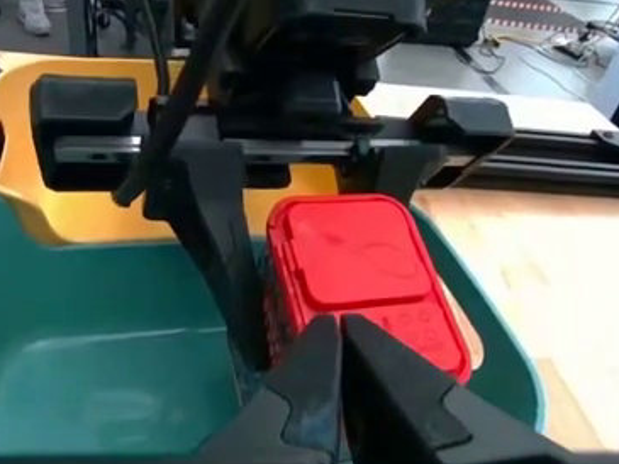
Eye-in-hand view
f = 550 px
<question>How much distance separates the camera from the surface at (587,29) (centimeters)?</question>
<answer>About 371.8 cm</answer>
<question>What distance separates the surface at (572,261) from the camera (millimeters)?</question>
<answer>About 380 mm</answer>
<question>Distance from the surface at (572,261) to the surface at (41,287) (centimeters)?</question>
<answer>About 32.9 cm</answer>
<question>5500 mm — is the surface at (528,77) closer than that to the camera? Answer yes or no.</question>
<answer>Yes</answer>
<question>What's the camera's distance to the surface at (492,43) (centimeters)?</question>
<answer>About 353.5 cm</answer>
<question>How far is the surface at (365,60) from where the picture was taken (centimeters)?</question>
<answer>About 19.7 cm</answer>
